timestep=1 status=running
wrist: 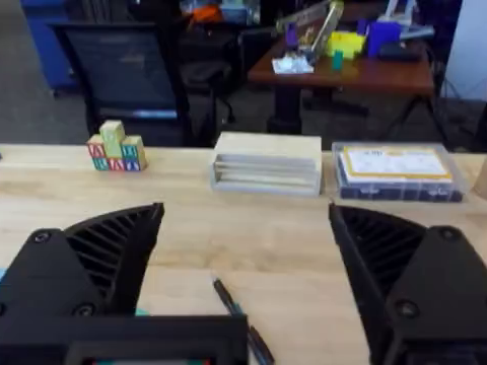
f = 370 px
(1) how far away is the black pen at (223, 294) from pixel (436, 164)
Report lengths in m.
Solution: The distance is about 0.407 m.
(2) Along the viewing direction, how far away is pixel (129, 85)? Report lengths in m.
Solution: The camera is 1.507 m from pixel (129, 85).
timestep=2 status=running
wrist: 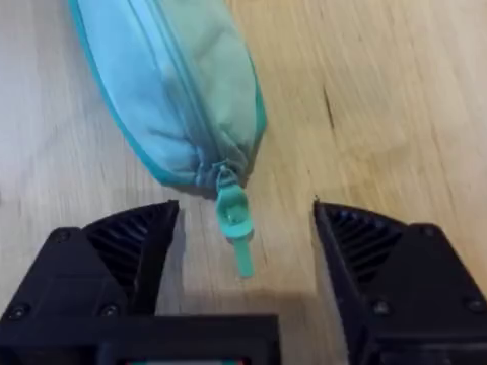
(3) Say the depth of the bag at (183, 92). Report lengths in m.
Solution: The depth is 0.151 m.
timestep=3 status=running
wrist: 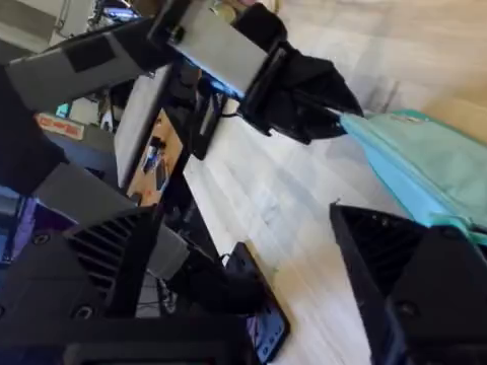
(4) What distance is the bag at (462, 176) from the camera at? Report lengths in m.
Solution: It's roughly 0.264 m from the lens.
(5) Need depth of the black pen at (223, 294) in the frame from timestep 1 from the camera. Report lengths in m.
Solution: It's about 0.449 m away.
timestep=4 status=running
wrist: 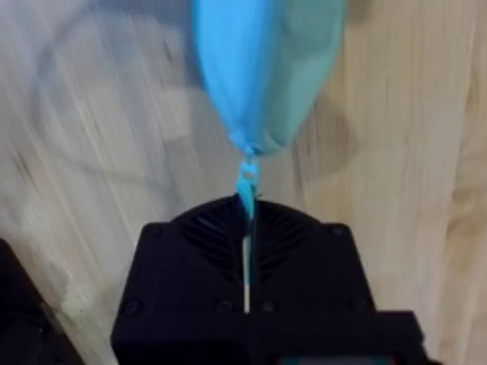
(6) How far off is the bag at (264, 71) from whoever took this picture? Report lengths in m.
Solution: Around 0.189 m.
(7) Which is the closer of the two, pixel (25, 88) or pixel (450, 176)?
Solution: Going with pixel (25, 88).
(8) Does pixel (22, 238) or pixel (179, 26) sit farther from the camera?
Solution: pixel (22, 238)
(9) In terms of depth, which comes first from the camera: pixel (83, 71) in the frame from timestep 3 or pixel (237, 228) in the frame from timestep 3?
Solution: Should be pixel (83, 71) in the frame from timestep 3.
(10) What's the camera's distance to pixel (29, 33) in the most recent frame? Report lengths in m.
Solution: About 0.235 m.
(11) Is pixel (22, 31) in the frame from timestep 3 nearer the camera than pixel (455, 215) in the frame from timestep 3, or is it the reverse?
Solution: The closer one is pixel (455, 215) in the frame from timestep 3.
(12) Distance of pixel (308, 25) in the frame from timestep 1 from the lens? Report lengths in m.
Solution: Pixel (308, 25) in the frame from timestep 1 sits about 1.492 m away.
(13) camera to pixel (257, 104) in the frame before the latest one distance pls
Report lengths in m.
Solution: Pixel (257, 104) in the frame before the latest one sits about 0.420 m away.
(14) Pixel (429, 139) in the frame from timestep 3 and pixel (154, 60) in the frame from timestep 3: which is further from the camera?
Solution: Pixel (154, 60) in the frame from timestep 3 is the more distant one.
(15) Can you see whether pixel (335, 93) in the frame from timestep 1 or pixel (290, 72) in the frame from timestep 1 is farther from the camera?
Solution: Pixel (335, 93) in the frame from timestep 1 sits farther back.
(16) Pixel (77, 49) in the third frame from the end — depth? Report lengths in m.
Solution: It's roughly 0.244 m from the lens.
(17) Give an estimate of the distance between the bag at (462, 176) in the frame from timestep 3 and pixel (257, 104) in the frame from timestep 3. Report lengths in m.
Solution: Just about 0.227 m.
